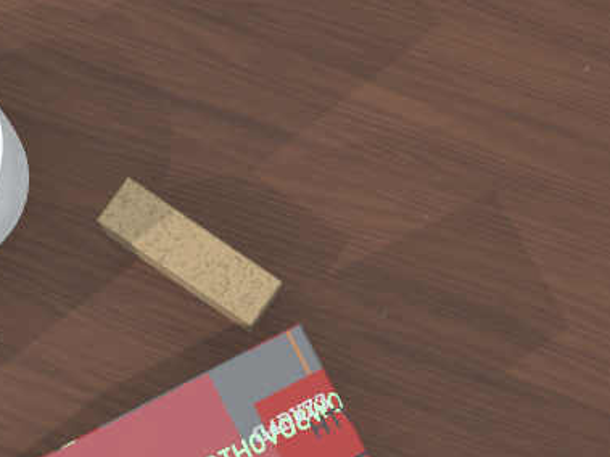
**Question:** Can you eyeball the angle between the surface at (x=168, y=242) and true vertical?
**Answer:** 90°

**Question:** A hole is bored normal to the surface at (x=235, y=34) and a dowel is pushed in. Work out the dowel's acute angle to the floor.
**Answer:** 90°

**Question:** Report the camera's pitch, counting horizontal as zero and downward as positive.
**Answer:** 78°

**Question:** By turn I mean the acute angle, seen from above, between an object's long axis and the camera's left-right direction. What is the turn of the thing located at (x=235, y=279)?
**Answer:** 34°

